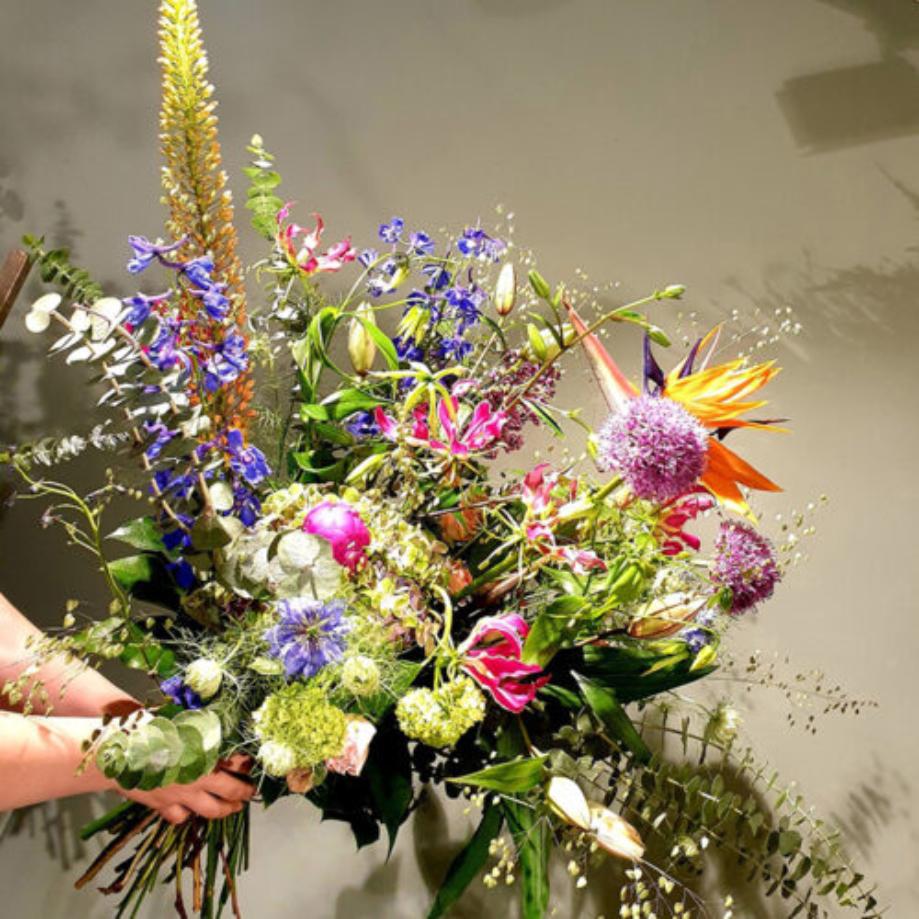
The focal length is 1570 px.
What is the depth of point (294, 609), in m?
1.086
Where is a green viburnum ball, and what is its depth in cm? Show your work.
Pixel: (302, 725)
Edge pixels: (260, 708), (342, 743)
Apparent size = √((342 − 260)² + (743 − 708)²) = 89 px
True size ≈ 6.3 cm
Distance = focal length × true size ÷ apparent size = 1570 × 6.3 ÷ 89 = 111.1 cm
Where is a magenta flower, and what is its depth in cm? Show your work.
Pixel: (451, 429)
Edge pixels: (381, 429), (500, 429)
Apparent size = 500 − 381 = 119 px
True size ≈ 9.1 cm
Distance = focal length × true size ÷ apparent size = 1570 × 9.1 ÷ 119 = 120.1 cm
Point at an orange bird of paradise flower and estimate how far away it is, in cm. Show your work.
Pixel: (701, 403)
Edge pixels: (565, 304), (780, 487)
Apparent size = √((780 − 565)² + (487 − 304)²) = 282 px
True size ≈ 20.7 cm
Distance = focal length × true size ÷ apparent size = 1570 × 20.7 ÷ 282 = 115.2 cm
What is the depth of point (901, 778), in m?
1.491
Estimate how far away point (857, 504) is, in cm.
158.5
